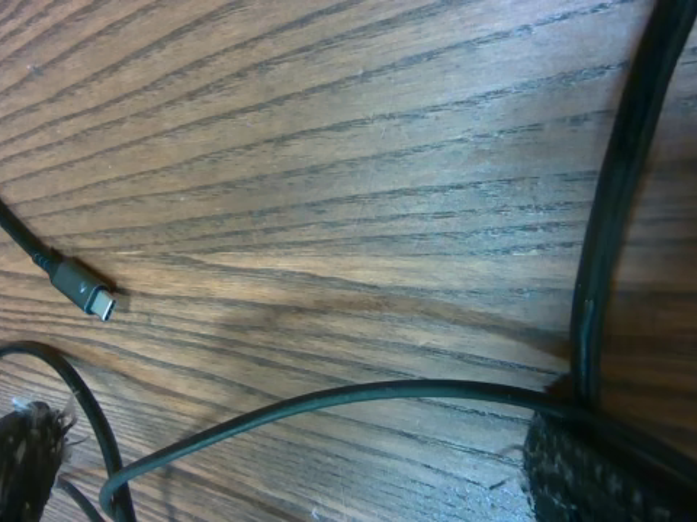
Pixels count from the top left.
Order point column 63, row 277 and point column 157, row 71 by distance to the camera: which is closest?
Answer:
point column 157, row 71
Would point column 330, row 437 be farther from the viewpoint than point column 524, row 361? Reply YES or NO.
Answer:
YES.
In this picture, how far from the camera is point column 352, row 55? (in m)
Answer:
0.101
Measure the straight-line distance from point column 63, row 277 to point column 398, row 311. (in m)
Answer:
0.113
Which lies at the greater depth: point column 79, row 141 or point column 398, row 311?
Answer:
point column 79, row 141
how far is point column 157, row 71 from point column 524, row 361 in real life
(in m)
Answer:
0.117
